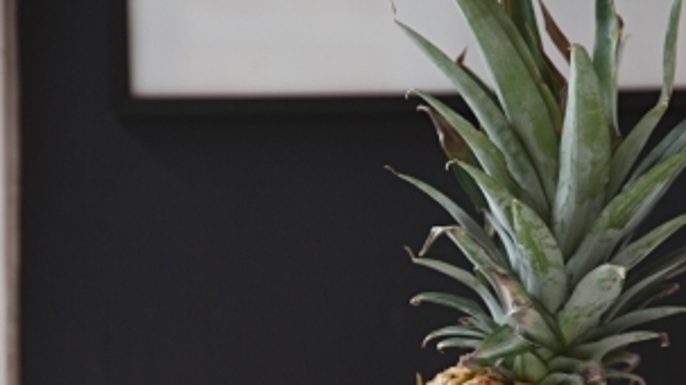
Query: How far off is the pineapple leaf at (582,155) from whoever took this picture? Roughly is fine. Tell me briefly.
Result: Looks like 80 cm.
